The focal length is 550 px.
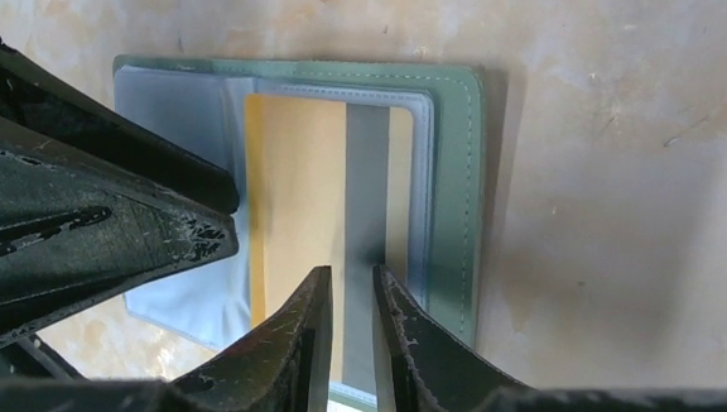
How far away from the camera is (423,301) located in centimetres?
14.7

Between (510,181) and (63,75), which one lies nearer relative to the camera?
(510,181)

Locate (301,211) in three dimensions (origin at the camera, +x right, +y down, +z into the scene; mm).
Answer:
(-19, 2, 162)

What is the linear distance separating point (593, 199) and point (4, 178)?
13.8cm

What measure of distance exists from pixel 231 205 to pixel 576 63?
0.359 feet

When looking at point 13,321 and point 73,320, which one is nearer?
point 13,321

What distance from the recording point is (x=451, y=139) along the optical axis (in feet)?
0.444

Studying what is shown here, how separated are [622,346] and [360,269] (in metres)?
0.070

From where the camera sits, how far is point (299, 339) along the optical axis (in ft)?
0.308

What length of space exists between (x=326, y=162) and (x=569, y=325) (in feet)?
0.251

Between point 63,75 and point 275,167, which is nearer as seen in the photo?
point 275,167

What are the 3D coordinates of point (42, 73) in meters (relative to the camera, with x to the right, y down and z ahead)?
(-0.093, -0.038, 0.156)

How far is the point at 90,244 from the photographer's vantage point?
0.473 feet

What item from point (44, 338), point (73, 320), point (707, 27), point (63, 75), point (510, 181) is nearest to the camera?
point (707, 27)

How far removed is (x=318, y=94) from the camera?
0.151 m

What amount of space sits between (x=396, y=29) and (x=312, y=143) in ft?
0.127

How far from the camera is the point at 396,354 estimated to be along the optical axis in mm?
87

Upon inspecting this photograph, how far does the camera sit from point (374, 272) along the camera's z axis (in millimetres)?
140

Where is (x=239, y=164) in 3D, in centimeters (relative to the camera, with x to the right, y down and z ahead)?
(-4.0, -1.3, 17.4)

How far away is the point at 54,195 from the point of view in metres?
0.135

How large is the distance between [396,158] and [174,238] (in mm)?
65

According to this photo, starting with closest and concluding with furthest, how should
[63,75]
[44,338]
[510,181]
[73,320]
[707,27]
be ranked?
[707,27] < [510,181] < [63,75] < [73,320] < [44,338]

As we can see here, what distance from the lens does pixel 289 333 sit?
0.095 m
